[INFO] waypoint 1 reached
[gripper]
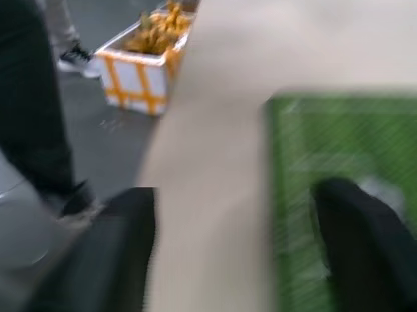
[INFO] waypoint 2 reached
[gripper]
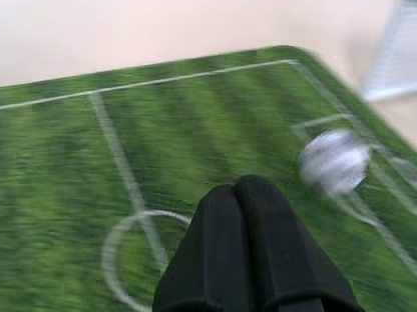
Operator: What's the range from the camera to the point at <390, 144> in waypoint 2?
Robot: 7.0 inches, roughly.
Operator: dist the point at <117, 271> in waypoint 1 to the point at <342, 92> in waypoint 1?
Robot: Estimated: 8.0 inches.
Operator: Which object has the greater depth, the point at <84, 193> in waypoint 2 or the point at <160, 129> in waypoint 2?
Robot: The point at <160, 129> in waypoint 2 is the more distant one.
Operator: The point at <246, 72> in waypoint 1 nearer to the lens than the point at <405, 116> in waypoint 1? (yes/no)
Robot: No
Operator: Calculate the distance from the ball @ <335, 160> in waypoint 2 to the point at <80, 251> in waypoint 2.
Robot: Somewhere around 3.6 inches.
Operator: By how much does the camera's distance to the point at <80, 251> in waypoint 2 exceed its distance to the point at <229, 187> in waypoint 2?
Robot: 1.4 inches behind.
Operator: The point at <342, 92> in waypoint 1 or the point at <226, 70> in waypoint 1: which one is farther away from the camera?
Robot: That would be the point at <226, 70> in waypoint 1.
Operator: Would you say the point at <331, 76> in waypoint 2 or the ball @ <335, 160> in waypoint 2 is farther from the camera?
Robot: I'd go with the point at <331, 76> in waypoint 2.
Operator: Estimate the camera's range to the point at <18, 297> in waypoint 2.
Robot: Looks like 4.5 inches.
